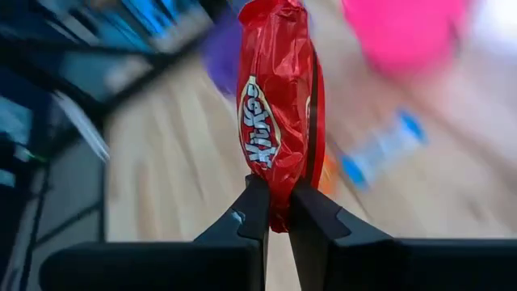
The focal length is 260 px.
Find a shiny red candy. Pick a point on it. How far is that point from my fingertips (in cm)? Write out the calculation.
Where the fingertips would meet: at (282, 188), depth ~ 10.9 cm
Shiny red candy: at (276, 114), depth ~ 9.0 cm
Ahead = object depth - fingertip depth = 9.0 - 10.9 = -1.9 cm
Right of the fingertips ~ -0.4 cm
Down from the fingertips ~ -2.9 cm
Straight-line distance = sqrt(ahead**2 + right**2 + down**2) = sqrt((-1.9)**2 + (-0.4)**2 + (-2.9)**2) = 3.5 cm
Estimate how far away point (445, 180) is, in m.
0.256
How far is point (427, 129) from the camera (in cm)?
28.8
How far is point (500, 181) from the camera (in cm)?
23.7
